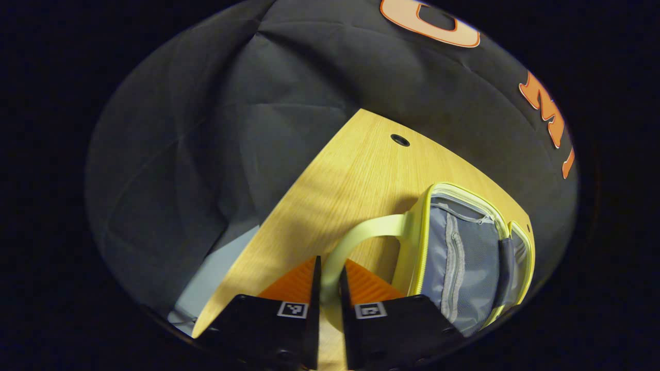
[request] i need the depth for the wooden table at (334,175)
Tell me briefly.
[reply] Estimated at 262 mm.
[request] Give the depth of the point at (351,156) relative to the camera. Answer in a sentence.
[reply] I'd estimate 314 mm.
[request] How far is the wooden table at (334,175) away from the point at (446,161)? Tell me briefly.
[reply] Close to 395 mm.
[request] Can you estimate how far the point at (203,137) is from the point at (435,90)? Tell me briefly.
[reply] About 732 mm, straight-line.
